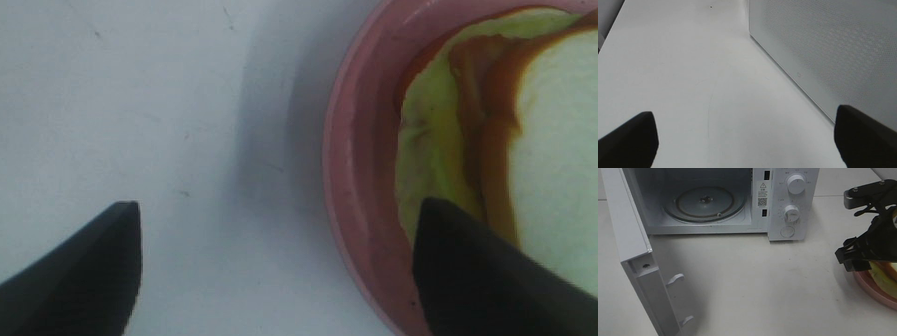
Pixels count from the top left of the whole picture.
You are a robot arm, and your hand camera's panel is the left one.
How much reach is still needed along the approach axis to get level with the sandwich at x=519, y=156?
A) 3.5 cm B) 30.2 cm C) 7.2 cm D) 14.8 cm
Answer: C) 7.2 cm
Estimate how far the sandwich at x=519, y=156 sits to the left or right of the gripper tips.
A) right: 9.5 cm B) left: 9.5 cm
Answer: A) right: 9.5 cm
